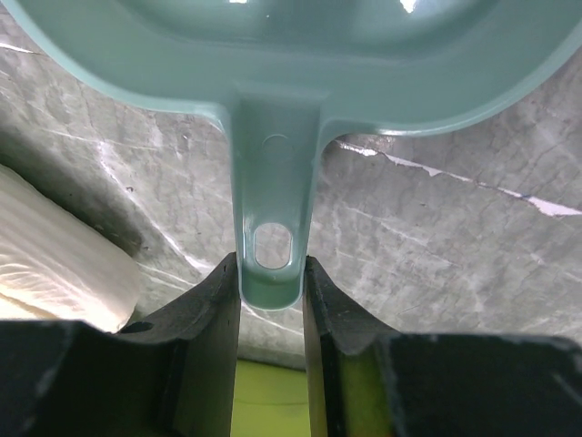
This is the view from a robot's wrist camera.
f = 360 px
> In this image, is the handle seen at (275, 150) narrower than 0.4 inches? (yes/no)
No
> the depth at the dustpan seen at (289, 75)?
It's about 4.2 inches away.
